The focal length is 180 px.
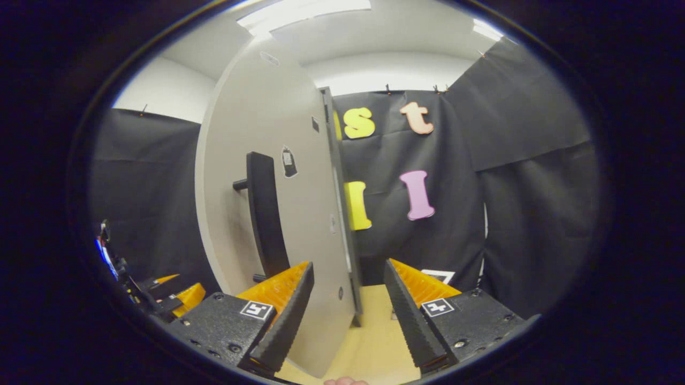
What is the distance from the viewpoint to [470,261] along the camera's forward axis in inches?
31.05

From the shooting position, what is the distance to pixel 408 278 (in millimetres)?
110

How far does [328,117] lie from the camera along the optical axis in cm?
46.0

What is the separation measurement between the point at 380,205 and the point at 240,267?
2.759 feet

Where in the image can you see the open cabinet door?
(283, 214)

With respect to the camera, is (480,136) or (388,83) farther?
(388,83)

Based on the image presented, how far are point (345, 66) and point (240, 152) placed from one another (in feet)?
4.96

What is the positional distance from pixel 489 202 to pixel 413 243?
0.53 m

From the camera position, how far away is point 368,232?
91.2 cm

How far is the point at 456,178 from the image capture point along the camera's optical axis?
2.743ft

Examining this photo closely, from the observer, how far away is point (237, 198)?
0.14m

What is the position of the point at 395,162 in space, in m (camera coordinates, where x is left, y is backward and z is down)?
(-0.287, -0.916, -0.218)

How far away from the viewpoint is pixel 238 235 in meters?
0.13

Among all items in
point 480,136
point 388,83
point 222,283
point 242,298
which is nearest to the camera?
point 242,298

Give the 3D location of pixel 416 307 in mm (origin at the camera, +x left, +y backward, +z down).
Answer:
(-40, -70, 69)

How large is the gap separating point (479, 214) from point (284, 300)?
1.10 metres

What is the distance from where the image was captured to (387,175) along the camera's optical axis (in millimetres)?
917

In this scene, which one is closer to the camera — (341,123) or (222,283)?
(222,283)
